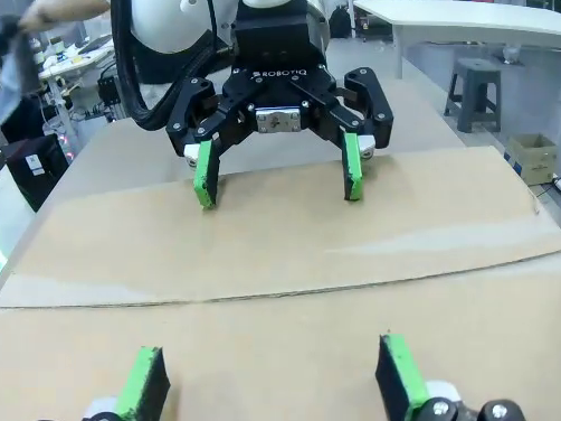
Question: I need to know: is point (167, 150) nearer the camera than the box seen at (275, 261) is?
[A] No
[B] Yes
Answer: A

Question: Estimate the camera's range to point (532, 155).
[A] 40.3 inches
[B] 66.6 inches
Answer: B

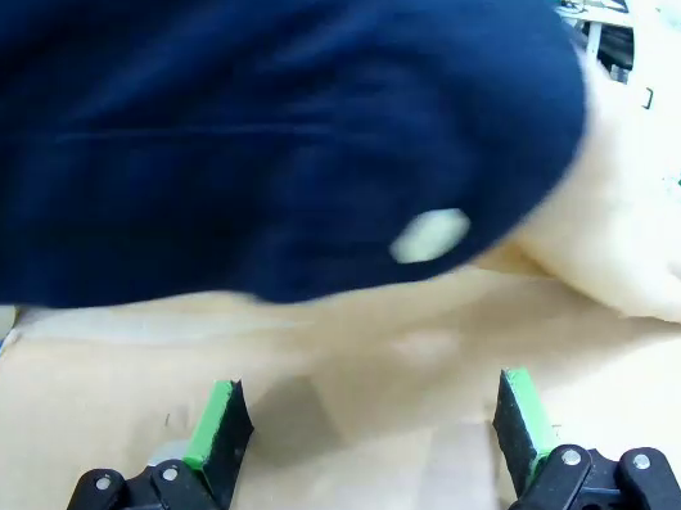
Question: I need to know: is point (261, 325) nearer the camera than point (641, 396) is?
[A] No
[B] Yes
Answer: A

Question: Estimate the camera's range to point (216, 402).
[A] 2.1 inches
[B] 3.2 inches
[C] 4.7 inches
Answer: C

